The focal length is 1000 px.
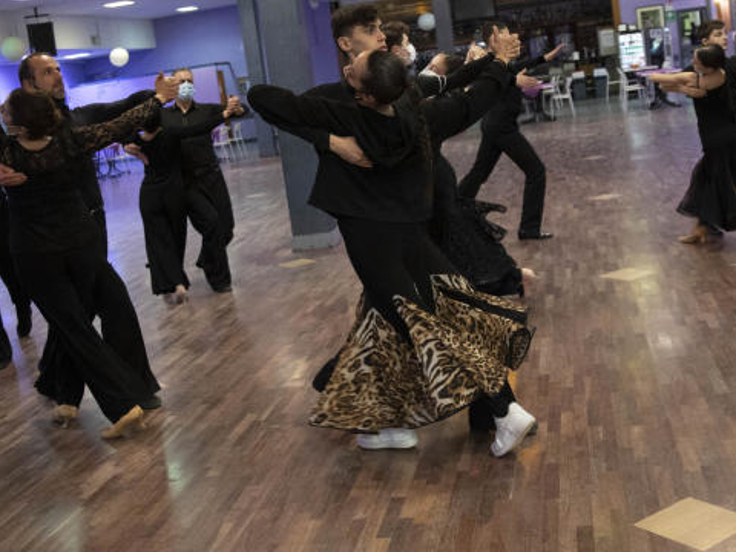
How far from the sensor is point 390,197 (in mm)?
3526

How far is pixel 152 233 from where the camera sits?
7127mm

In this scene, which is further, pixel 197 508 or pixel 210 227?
pixel 210 227

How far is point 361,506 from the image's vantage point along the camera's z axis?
3.34 meters

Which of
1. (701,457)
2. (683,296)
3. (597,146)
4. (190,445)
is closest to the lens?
(701,457)

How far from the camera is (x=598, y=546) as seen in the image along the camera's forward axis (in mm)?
2834

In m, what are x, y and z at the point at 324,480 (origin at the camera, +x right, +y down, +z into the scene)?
(-0.16, 0.74, 3.61)

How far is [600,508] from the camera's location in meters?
3.08

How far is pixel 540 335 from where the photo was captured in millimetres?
5096

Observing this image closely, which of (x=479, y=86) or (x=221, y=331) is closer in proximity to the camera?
(x=479, y=86)

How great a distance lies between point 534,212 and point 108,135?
4.43 meters

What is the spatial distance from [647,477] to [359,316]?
3.85ft

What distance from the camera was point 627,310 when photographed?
17.5 ft

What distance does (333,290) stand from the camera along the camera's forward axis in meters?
6.95

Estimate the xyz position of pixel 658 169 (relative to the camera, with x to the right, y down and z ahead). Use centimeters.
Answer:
(322, -118, 1105)

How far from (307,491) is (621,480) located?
1.08 m

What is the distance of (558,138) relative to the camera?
1627cm

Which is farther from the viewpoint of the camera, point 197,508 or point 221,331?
point 221,331

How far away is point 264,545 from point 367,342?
87cm

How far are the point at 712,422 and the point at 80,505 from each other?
2336 millimetres

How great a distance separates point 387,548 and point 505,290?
2.54m

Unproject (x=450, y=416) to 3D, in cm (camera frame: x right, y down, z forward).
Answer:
(30, 52, 370)

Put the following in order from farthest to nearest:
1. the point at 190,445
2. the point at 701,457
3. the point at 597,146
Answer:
the point at 597,146 → the point at 190,445 → the point at 701,457
